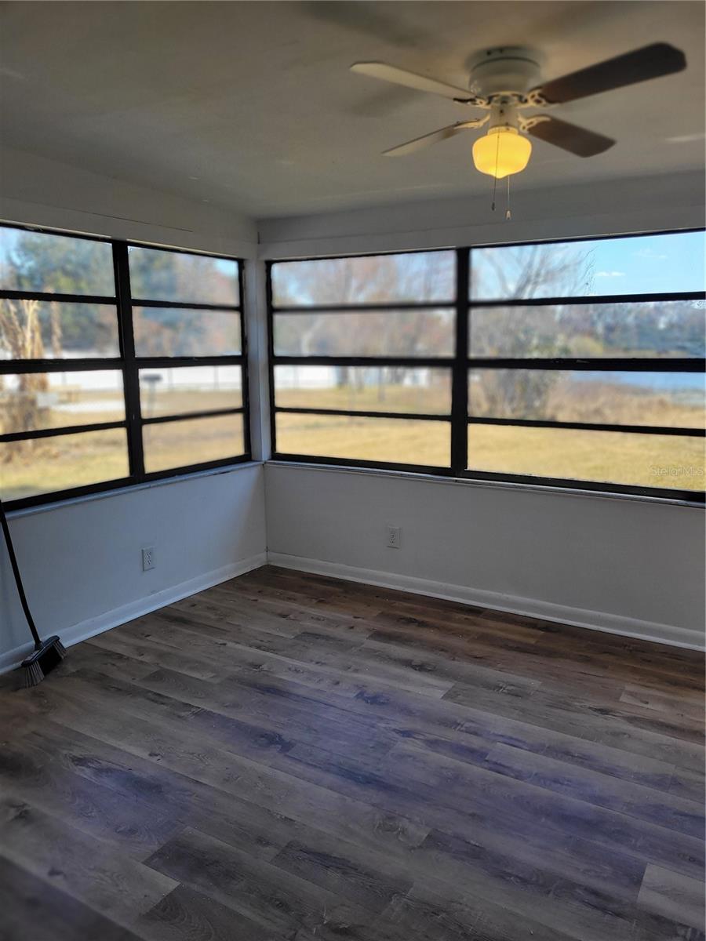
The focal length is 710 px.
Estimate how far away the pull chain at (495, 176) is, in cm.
199.8
